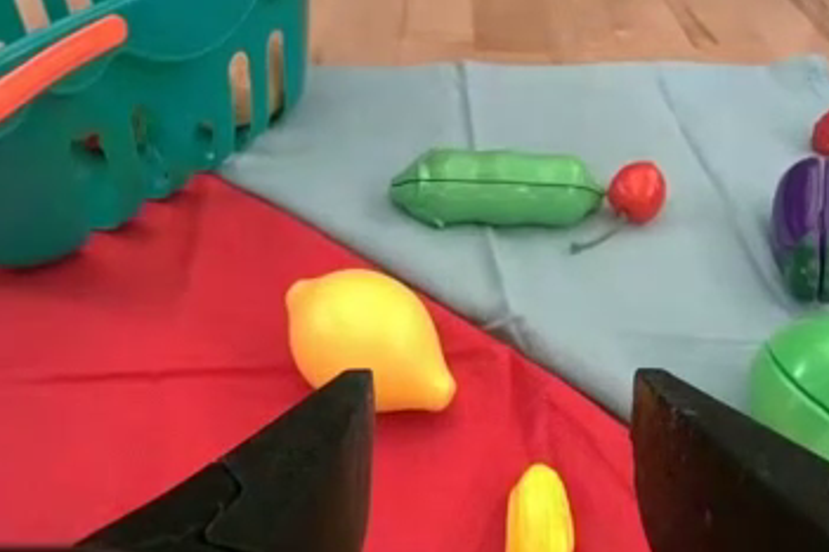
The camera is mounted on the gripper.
Is the list [the purple eggplant at (816, 208), the green cucumber at (464, 185)] already sorted by image x from largest to smallest, with x growing rightward?
=> yes
If a line-scan sensor read this frame column by column starting from the left edge, which would it capture first, the purple eggplant at (816, 208) or the green cucumber at (464, 185)?
=> the green cucumber
